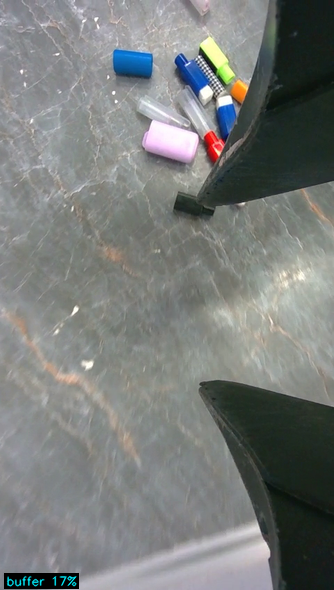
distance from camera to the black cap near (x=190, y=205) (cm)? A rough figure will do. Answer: 24
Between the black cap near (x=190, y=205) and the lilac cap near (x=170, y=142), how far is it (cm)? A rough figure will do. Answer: 5
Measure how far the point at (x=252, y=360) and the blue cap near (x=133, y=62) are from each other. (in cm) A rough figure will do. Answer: 26
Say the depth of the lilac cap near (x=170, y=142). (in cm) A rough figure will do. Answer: 23
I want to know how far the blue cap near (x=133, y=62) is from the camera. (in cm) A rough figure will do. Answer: 24
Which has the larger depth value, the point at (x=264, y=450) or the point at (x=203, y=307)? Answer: point at (x=203, y=307)
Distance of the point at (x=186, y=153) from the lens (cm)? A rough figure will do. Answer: 24
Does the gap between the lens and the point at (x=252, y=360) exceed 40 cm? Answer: no
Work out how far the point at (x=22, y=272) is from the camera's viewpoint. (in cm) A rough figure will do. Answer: 25
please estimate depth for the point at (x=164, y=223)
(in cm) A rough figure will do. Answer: 25
